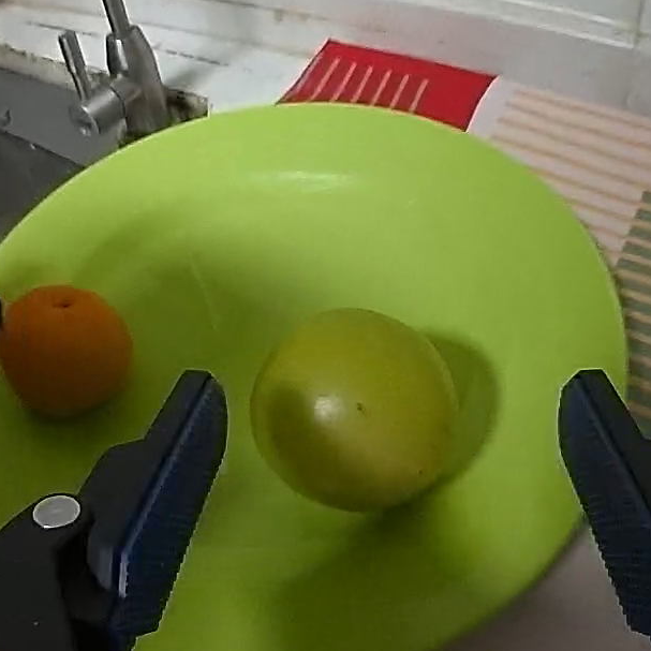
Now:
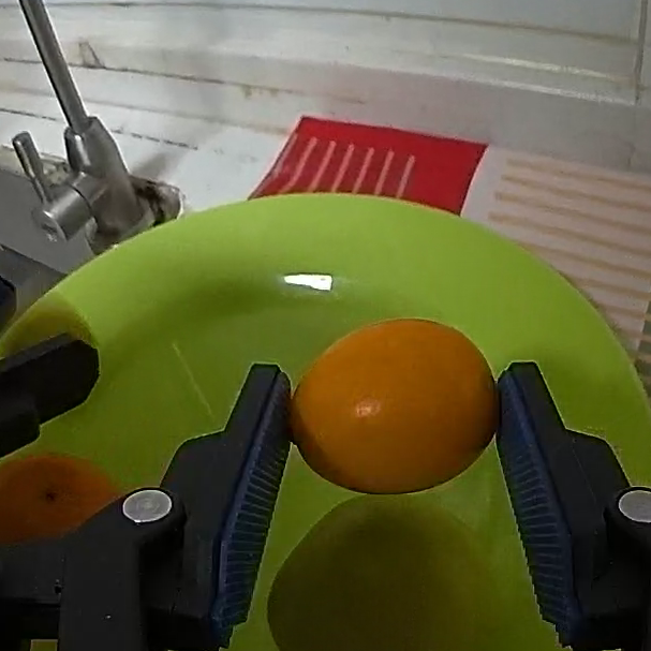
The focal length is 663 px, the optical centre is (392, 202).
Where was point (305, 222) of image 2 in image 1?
[323, 127]
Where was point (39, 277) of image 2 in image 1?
[62, 172]
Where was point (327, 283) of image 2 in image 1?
[333, 180]
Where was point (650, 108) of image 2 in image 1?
[648, 54]
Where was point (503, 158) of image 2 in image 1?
[510, 88]
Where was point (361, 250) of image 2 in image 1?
[372, 154]
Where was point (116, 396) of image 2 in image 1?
[134, 268]
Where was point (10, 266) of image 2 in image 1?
[38, 162]
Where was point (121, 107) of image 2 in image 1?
[159, 27]
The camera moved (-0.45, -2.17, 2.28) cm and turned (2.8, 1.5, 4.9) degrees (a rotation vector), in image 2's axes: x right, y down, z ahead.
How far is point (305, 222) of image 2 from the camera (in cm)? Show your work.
In image 1: (323, 127)
Lens distortion: small
Without the rotation = (323, 127) rotated by (-2.8, -1.5, -4.9) degrees = (301, 166)
Disparity in y = 166 − 222 = -56 px
Pixels from centre = 166 − 202 = -36 px
Depth = (focal length × move down − pixels from centre × move ahead) / disparity = (663 × (-2.17) − (-36) × 2.28) / (-56) = (-1438.71 − (-82.08)) / (-56) = -1356.63 / (-56) = 24.2 cm
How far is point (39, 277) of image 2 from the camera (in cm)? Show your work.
In image 1: (62, 172)
Lens distortion: too large to triangulate
Estimated depth ≈ 29.4 cm
